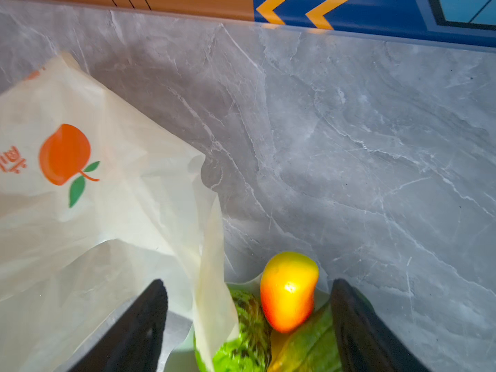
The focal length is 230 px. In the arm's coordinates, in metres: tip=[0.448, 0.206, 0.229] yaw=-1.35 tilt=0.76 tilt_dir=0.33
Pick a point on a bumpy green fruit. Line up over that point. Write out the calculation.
Bumpy green fruit: at (244, 353)
Spot straight below the gripper: (267, 250)
Error right in the image ~ -0.017 m
Error up in the image ~ -0.065 m
Image right, in the arm's axes = (cos(yaw), sin(yaw)) = (cos(-1.35), sin(-1.35)) = (0.219, -0.976)
Image up, in the arm's axes = (-sin(yaw), cos(yaw)) = (0.976, 0.219)
Move = error right * image right + error up * image up = -0.017 * (0.219, -0.976) + (-0.065) * (0.976, 0.219) = (-0.067, 0.002) m
Target = tip + move = (0.448, 0.206) + (-0.067, 0.002) = (0.381, 0.208) m
Distance to move = sqrt((-0.067)**2 + 0.002**2) = 0.067 m
Already lined up (within 0.02 m)? 0.067 >= 0.02, so no
